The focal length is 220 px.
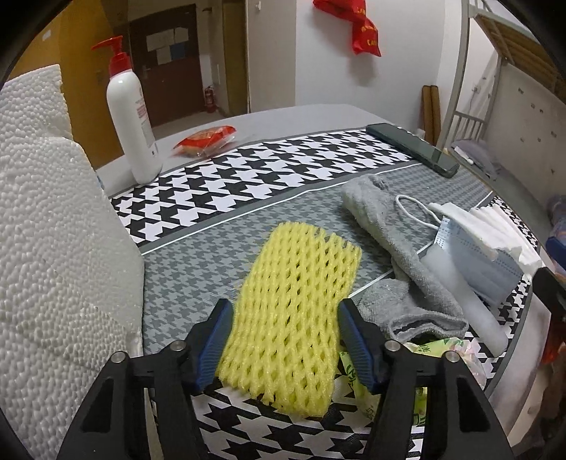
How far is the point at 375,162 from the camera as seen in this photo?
24.8 cm

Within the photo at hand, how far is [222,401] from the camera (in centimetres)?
9.3

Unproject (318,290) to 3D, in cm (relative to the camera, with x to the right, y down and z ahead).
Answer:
(1.9, 2.5, 11.8)

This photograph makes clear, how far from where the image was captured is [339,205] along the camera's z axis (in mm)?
191

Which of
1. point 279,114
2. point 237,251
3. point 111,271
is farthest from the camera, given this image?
point 279,114

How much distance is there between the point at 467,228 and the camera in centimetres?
11.9

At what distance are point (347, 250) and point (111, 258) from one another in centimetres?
15.0

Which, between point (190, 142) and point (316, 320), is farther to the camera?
point (190, 142)

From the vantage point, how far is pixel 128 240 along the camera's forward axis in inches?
5.02

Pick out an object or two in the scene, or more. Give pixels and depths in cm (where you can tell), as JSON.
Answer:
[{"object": "green printed packet", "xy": [360, 385]}, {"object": "red snack packet", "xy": [207, 140], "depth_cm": 24.5}, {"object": "grey sock", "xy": [406, 243], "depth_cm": 13.2}, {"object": "pump bottle", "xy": [130, 117], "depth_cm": 15.8}, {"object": "houndstooth cloth", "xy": [247, 176], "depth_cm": 22.2}, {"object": "blue face mask", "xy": [487, 262]}]

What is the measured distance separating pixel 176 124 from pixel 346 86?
265.5 cm

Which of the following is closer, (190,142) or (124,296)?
(124,296)

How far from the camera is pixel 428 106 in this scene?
4.616 ft

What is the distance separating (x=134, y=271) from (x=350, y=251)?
0.150 metres

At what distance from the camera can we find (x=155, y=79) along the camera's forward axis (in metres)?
2.133

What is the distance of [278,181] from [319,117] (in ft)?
0.796

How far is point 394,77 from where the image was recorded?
114.7 centimetres

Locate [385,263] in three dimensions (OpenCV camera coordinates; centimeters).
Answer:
(7.6, 1.3, 15.0)
